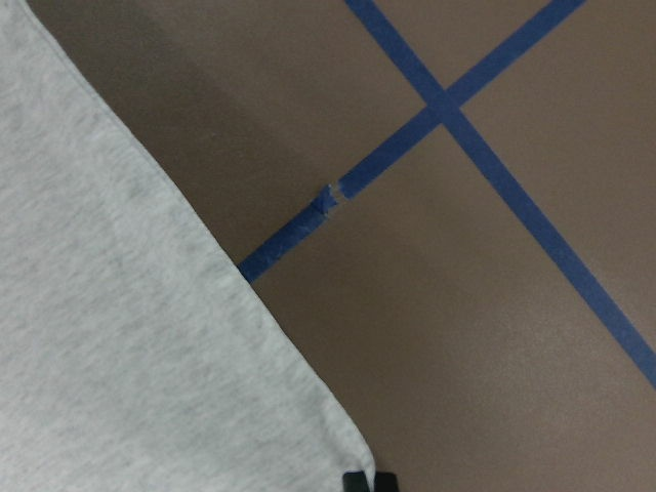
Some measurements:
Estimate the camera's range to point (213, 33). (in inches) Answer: 8.3 inches
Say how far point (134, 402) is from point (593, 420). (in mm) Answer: 207 millimetres
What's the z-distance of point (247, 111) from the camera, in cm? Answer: 21.1 centimetres
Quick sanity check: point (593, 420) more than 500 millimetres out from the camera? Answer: no
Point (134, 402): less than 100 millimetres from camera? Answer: no
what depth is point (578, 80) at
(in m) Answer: 0.214 metres
